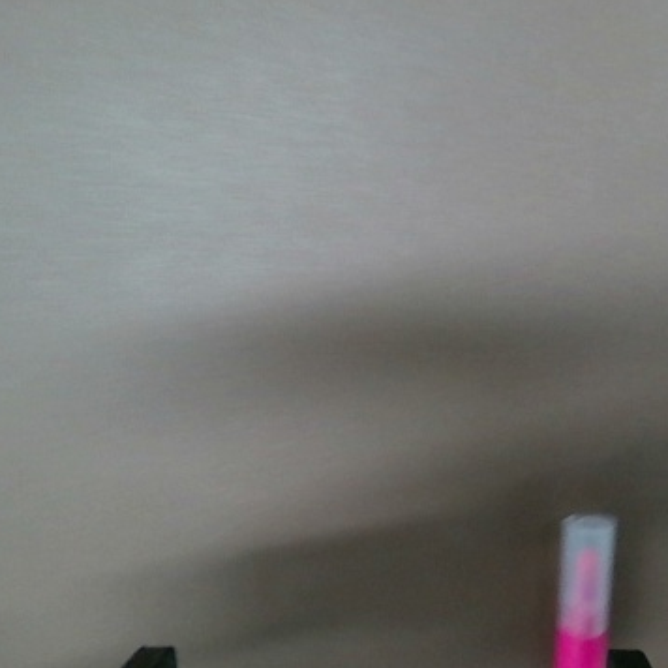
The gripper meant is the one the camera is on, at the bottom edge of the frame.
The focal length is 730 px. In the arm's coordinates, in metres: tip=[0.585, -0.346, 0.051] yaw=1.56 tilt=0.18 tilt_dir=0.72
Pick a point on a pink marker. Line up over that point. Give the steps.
Pink marker: at (590, 533)
Going straight down, the gripper lands at: (382, 560)
Error right in the image ≈ 0.063 m
Error up in the image ≈ 0.006 m
Image right, in the arm's axes = (cos(yaw), sin(yaw)) = (cos(1.56), sin(1.56)) = (0.011, 1.000)
Image up, in the arm's axes = (-sin(yaw), cos(yaw)) = (-1.000, 0.011)
Move = error right × image right + error up × image up = 0.063 × (0.011, 1.000) + 0.006 × (-1.000, 0.011) = (-0.005, 0.063) m
New position = tip + move = (0.585, -0.346) + (-0.005, 0.063) = (0.580, -0.283) m
Distance to move = √((-0.005)² + 0.063²) = 0.063 m
Already lined up (within 0.02 m)? 0.063 ≥ 0.02, so no
